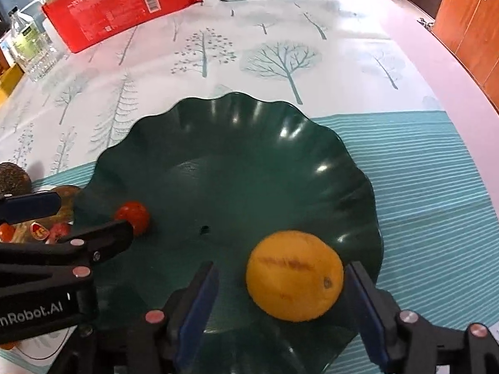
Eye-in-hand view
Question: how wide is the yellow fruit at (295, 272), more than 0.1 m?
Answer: No

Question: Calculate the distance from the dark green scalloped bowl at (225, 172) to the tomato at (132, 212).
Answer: 0.079 m

